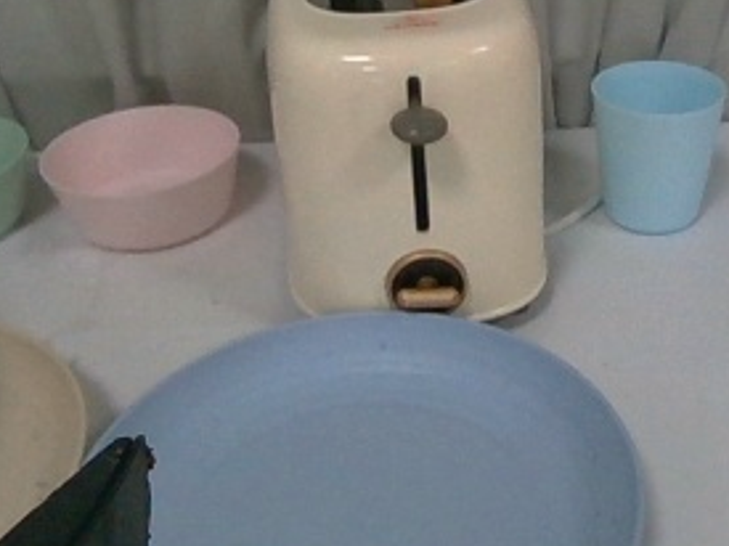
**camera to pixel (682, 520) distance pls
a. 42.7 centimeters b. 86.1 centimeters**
a. 42.7 centimeters

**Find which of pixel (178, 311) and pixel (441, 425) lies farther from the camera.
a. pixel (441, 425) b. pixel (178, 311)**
b. pixel (178, 311)

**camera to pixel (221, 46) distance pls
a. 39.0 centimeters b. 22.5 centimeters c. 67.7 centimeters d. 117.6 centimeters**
c. 67.7 centimeters

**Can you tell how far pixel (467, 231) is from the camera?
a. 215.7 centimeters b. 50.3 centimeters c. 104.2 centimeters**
b. 50.3 centimeters

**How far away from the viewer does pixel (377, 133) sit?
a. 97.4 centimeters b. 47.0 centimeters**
b. 47.0 centimeters

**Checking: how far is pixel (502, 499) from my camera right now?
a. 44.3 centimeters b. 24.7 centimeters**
a. 44.3 centimeters

